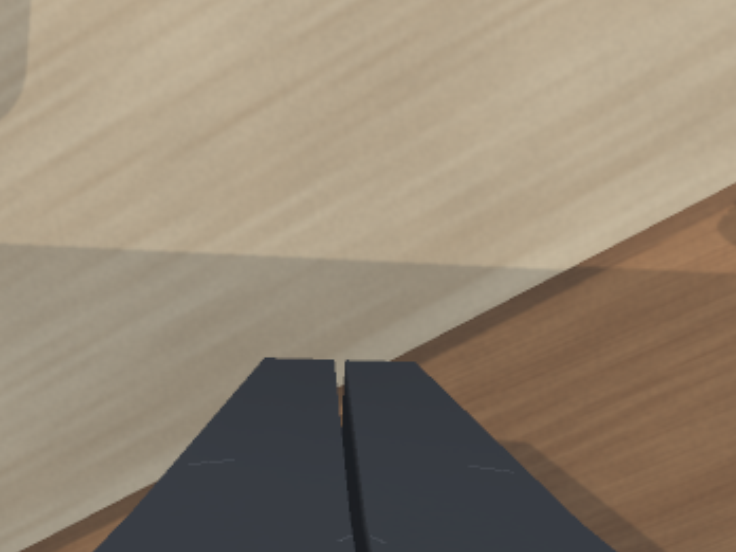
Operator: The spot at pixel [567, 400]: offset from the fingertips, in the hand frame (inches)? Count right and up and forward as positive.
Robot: 1.0, -0.3, 0.5
